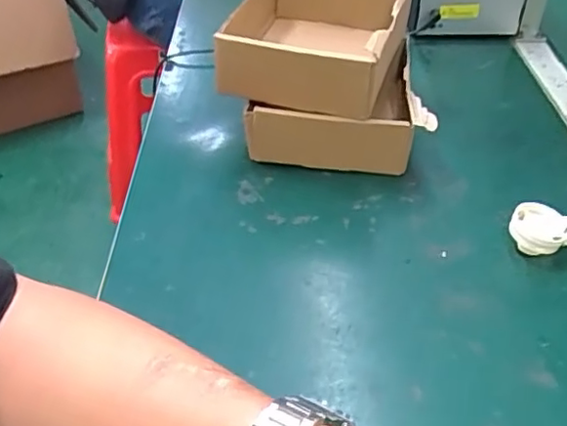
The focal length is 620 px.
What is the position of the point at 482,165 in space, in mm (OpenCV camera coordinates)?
(179, -43, 551)

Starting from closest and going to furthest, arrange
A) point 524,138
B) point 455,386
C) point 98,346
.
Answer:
1. point 98,346
2. point 455,386
3. point 524,138

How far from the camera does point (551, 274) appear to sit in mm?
441

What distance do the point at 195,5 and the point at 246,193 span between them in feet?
2.089

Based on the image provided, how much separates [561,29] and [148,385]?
2.443 feet

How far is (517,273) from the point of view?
438 mm

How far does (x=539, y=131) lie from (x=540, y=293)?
220 millimetres

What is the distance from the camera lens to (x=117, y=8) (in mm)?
1272

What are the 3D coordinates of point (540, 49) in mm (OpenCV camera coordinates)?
(301, -192, 716)

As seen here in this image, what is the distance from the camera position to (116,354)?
0.292m

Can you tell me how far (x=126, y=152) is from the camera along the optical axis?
1506mm

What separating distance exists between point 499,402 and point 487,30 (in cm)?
51.3

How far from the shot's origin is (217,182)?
521 mm

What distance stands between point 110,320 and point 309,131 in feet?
0.820

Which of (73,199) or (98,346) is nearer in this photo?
(98,346)

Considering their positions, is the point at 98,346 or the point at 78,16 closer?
the point at 98,346

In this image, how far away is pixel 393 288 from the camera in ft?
1.393

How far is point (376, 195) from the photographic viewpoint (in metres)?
0.505

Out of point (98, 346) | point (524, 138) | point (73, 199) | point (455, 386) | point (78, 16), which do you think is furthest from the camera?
point (78, 16)

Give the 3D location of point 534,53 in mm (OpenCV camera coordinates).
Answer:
(291, -185, 710)

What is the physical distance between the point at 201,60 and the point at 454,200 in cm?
32.0

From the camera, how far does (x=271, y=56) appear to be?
1.572ft

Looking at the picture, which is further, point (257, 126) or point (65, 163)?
point (65, 163)
